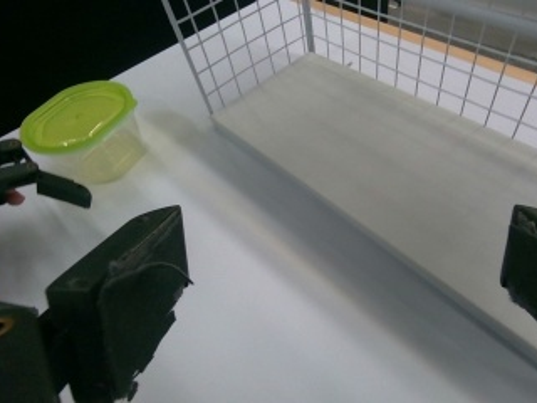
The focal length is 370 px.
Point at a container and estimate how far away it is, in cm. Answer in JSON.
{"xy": [79, 130], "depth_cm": 32.9}
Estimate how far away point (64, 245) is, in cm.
32.5
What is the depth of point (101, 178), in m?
0.363
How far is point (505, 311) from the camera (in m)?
0.229
